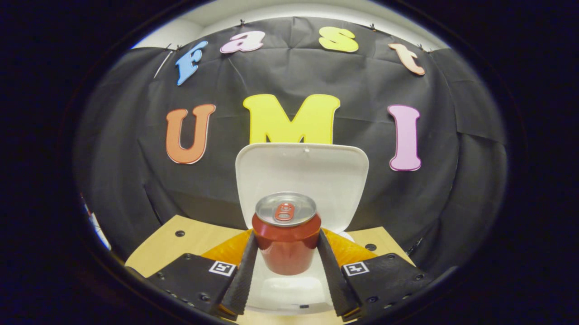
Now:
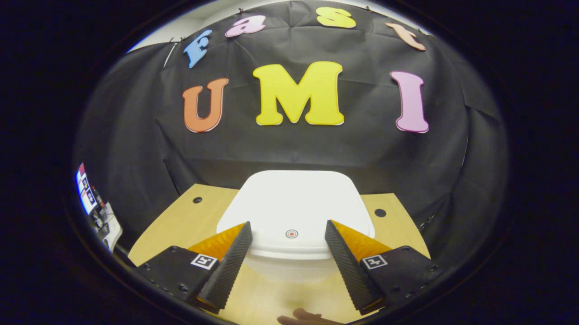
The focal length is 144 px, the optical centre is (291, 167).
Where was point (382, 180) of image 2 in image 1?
[372, 215]
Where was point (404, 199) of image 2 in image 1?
[392, 230]
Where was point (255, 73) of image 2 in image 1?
[245, 103]
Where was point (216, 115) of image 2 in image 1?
[200, 147]
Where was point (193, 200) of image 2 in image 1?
[176, 233]
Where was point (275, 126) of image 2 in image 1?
hidden
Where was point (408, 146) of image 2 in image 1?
[399, 183]
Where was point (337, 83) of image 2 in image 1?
[333, 122]
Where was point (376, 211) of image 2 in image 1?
[367, 246]
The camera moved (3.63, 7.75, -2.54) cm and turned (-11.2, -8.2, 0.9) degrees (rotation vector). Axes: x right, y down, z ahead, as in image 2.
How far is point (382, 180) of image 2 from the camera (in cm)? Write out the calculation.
In image 1: (372, 215)
Lens distortion: too large to triangulate
Estimated depth ≈ 54.7 cm
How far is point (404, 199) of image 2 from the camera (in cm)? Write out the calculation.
In image 1: (392, 230)
Lens distortion: too large to triangulate
Estimated depth ≈ 55.9 cm
